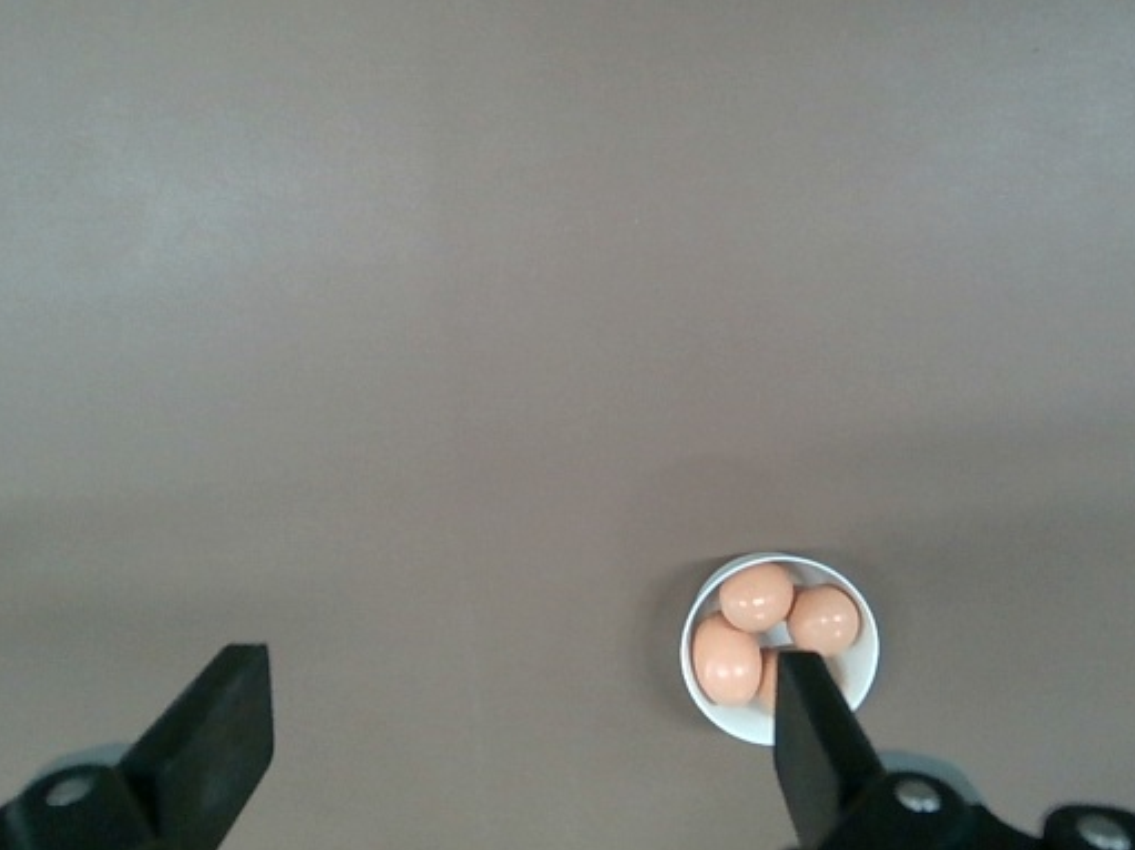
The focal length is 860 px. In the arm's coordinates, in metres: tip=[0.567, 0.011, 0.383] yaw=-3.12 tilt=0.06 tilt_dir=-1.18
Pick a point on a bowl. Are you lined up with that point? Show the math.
Bowl: pixel (747, 720)
Going straight down, the gripper lands at: (577, 412)
Error right in the image: about 0.100 m
Error up in the image: about -0.184 m
Image right, in the arm's axes = (cos(yaw), sin(yaw)) = (cos(-3.12), sin(-3.12)) = (-1.000, -0.022)
Image up, in the arm's axes = (-sin(yaw), cos(yaw)) = (0.022, -1.000)
Move = error right * image right + error up * image up = 0.100 * (-1.000, -0.022) + (-0.184) * (0.022, -1.000) = (-0.104, 0.182) m
Target = tip + move = (0.567, 0.011) + (-0.104, 0.182) = (0.463, 0.193) m
Distance to move = sqrt((-0.104)^2 + 0.182^2) = 0.210 m
Lined up (within 0.02 m)? 0.210 >= 0.02, so no
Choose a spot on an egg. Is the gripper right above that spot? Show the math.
Egg: pixel (722, 651)
Going straight down, the gripper lands at: (577, 412)
Error right in the image: about 0.086 m
Error up in the image: about -0.140 m
Image right, in the arm's axes = (cos(yaw), sin(yaw)) = (cos(-3.12), sin(-3.12)) = (-1.000, -0.022)
Image up, in the arm's axes = (-sin(yaw), cos(yaw)) = (0.022, -1.000)
Move = error right * image right + error up * image up = 0.086 * (-1.000, -0.022) + (-0.140) * (0.022, -1.000) = (-0.089, 0.138) m
Target = tip + move = (0.567, 0.011) + (-0.089, 0.138) = (0.478, 0.149) m
Distance to move = sqrt((-0.089)^2 + 0.138^2) = 0.164 m
Lined up (within 0.02 m)? 0.164 >= 0.02, so no
